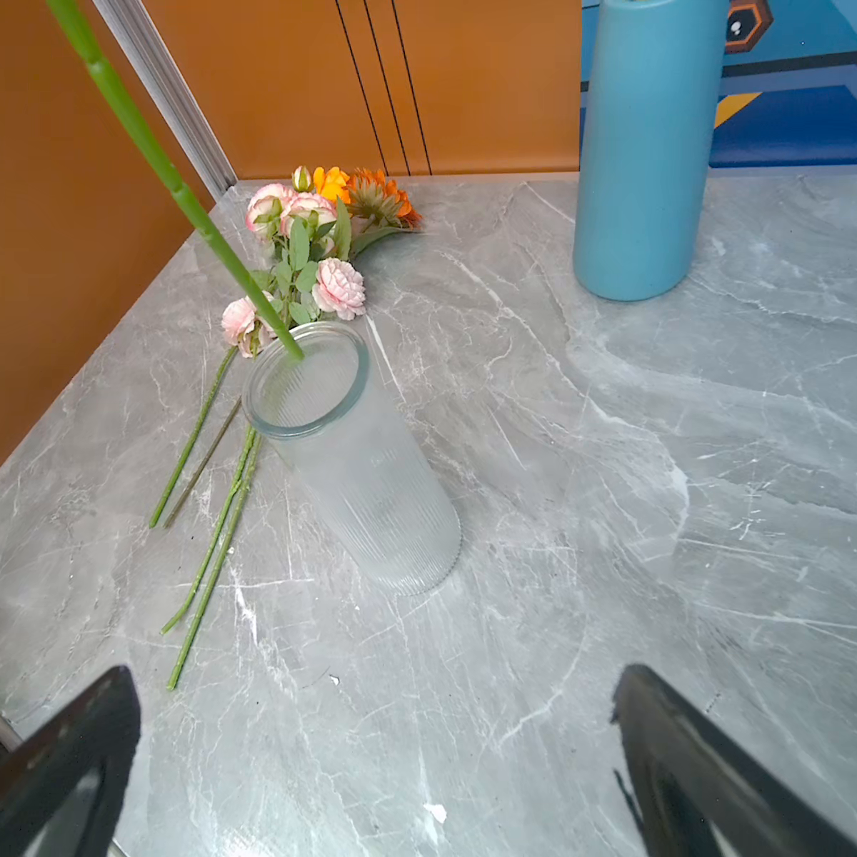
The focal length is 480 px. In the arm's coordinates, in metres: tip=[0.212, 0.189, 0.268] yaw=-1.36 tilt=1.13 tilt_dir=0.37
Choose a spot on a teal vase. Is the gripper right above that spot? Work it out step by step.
Teal vase: pixel (662, 43)
Where the gripper would land: (512, 759)
Error right in the picture ≈ 0.169 m
Error up in the picture ≈ 0.328 m
Picture right, in the arm's axes = (cos(yaw), sin(yaw)) = (cos(-1.36), sin(-1.36)) = (0.209, -0.978)
Picture up, in the arm's axes = (-sin(yaw), cos(yaw)) = (0.978, 0.209)
Move = error right × picture right + error up × picture up = 0.169 × (0.209, -0.978) + 0.328 × (0.978, 0.209) = (0.356, -0.097) m
Goal = tip + move = (0.212, 0.189) + (0.356, -0.097) = (0.568, 0.092) m
Distance to move = √(0.356² + (-0.097)²) = 0.369 m
Lined up (within 0.02 m)? 0.369 ≥ 0.02, so no
